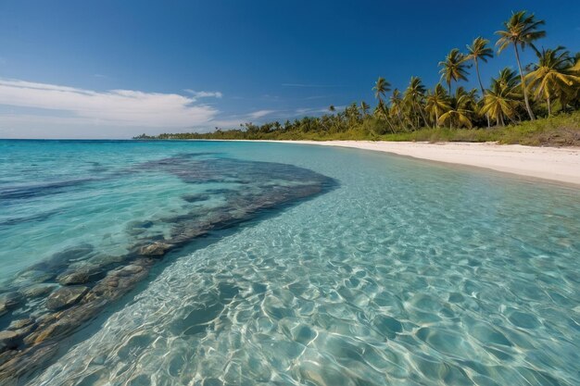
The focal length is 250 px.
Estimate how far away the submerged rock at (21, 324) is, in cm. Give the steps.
Opposite edges: (7, 328), (34, 320)
True size ≈ 36.0 cm
Size in the image = √((34 − 7)² + (328 − 320)²) = 28 px
Distance = focal length × true size ÷ size in the image = 250 × 36.0 ÷ 28 = 321.4 cm
